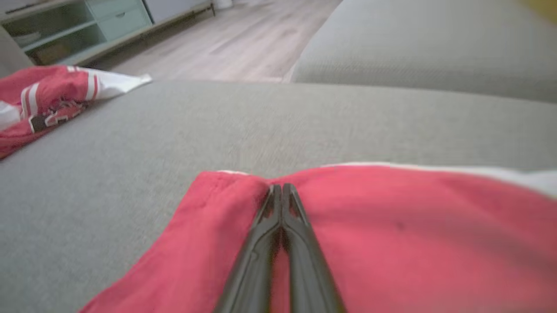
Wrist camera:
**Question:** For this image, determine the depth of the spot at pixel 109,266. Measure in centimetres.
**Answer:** ~13.8 cm

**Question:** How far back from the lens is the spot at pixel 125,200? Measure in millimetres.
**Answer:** ~174 mm

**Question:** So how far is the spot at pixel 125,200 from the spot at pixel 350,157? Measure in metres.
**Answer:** ~0.186 m

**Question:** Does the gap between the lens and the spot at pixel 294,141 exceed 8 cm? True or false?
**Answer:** true

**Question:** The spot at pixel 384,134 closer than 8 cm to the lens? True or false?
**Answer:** false

